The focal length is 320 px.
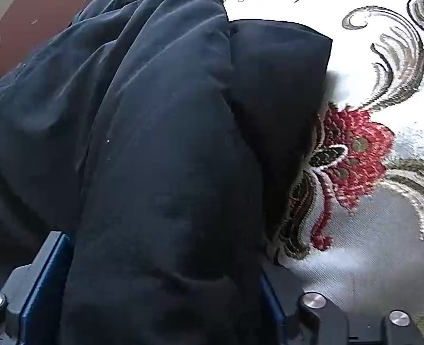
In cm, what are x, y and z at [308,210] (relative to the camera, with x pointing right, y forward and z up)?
(3.1, 9.7, -1.2)

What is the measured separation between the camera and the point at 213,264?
0.267 ft

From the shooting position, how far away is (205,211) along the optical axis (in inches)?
3.31

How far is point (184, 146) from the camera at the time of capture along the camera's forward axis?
0.090 metres

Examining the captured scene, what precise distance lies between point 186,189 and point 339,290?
5.2cm

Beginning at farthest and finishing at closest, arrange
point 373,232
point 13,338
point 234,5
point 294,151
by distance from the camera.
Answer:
point 234,5
point 294,151
point 373,232
point 13,338

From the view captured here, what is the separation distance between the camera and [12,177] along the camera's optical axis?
0.458 feet

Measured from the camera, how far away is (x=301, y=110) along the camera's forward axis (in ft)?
0.352

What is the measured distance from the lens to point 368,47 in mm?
118

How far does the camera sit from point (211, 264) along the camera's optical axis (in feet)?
0.266

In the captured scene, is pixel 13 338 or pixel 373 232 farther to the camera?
pixel 373 232

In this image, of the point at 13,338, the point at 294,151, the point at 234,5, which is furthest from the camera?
the point at 234,5

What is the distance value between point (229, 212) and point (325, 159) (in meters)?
0.039

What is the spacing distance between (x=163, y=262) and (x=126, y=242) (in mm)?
13

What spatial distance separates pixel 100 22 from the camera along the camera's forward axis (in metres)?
0.162

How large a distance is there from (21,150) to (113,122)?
7.0cm

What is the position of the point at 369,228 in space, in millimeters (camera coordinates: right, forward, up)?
(46, 83, -16)

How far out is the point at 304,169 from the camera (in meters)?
0.105

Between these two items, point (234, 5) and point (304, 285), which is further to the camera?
point (234, 5)

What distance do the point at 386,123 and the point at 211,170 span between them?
2.49 inches

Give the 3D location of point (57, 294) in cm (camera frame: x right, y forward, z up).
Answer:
(-4.7, 8.8, -4.0)

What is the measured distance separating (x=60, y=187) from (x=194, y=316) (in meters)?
0.095

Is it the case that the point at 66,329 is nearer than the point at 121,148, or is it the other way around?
the point at 66,329
